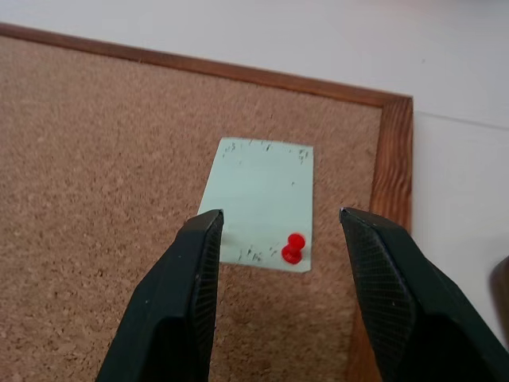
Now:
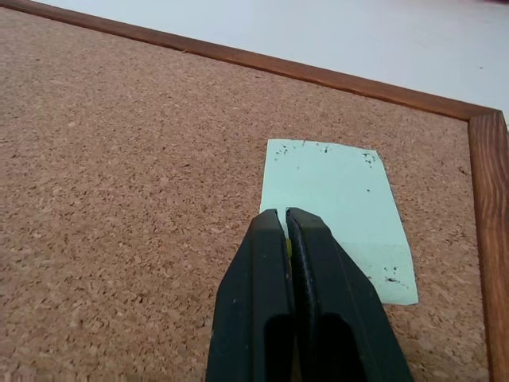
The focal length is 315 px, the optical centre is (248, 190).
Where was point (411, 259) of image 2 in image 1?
[312, 229]
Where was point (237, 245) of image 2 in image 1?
[176, 228]
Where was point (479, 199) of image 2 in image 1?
[376, 175]
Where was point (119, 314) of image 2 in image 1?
[85, 286]
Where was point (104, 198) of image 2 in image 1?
[70, 199]
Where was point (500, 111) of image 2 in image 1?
[411, 98]
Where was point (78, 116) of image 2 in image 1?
[46, 131]
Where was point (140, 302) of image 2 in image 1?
[100, 275]
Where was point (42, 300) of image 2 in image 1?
[25, 280]
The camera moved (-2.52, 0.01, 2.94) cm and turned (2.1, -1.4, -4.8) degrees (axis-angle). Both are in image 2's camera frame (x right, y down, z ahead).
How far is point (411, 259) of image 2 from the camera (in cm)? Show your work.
Same point in image 1: (312, 229)
Lens distortion: small
Without the rotation = (312, 229) rotated by (-2.1, 1.4, 4.8) degrees = (316, 247)
Disparity in x = 316 − 411 = -95 px
Pixels from centre = 316 − 248 = 68 px
Depth = (focal length × move right − pixels from centre × move ahead) / disparity = (315 × (-2.52) − 68 × 2.94) / (-95) = (-793.8 − 199.92) / (-95) = -993.72 / (-95) = 10.5 cm
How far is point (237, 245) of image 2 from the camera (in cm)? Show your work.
Same point in image 1: (176, 228)
Lens distortion: small
Without the rotation = (176, 228) rotated by (-2.1, 1.4, 4.8) degrees = (180, 234)
Disparity in x = 180 − 237 = -57 px
Pixels from centre = 180 − 248 = -68 px
Depth = (focal length × move right − pixels from centre × move ahead) / disparity = (315 × (-2.52) − (-68) × 2.94) / (-57) = (-793.8 − (-199.92)) / (-57) = -593.88 / (-57) = 10.4 cm
